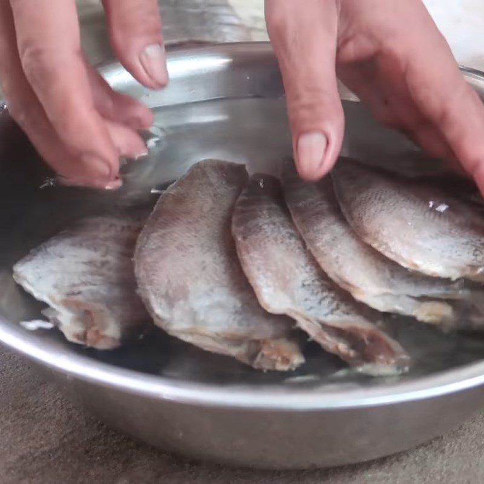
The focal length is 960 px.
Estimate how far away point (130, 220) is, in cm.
44.0
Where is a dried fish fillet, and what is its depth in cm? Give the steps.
Position in the image: (207, 273)
Opposite edges: (171, 186), (255, 367)
Size in the image = √((255 − 171)² + (367 − 186)²) = 200 px
Real size ≈ 8.0 cm
Depth = focal length × real size ÷ size in the image = 960 × 8.0 ÷ 200 = 38.4 cm
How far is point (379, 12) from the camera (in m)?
0.418
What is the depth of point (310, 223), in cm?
39.5
